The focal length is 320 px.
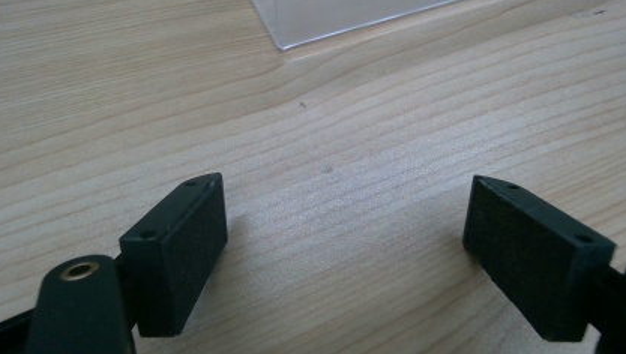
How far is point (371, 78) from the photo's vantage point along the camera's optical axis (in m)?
0.14

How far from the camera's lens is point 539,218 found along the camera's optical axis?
66mm

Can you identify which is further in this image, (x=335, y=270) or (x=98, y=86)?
(x=98, y=86)

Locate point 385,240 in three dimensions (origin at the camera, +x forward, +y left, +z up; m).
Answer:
(0.104, -0.023, -0.020)

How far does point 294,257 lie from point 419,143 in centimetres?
6.2

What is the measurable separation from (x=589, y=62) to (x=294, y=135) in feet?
0.44

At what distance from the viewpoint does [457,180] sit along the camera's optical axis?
0.373ft

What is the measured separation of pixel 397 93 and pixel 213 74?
3.05 inches

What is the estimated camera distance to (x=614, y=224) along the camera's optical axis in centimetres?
10.6

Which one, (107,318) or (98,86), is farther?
(98,86)

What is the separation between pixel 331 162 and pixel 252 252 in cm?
4.1

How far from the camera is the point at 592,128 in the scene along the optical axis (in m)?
0.12

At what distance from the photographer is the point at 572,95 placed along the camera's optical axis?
0.434 feet

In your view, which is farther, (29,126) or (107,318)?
(29,126)

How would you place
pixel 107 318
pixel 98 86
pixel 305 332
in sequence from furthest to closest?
pixel 98 86 → pixel 305 332 → pixel 107 318

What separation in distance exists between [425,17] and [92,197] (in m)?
0.16

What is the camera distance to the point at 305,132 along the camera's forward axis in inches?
4.86

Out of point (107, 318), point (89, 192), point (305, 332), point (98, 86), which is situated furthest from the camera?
point (98, 86)

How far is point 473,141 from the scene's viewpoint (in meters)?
0.12

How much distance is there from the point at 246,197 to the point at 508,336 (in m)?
0.09

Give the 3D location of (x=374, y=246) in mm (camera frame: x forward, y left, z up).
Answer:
(103, -20, -22)

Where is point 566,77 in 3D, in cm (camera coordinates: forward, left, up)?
(13.7, -10.9, 4.3)

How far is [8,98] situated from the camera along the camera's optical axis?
0.13 m
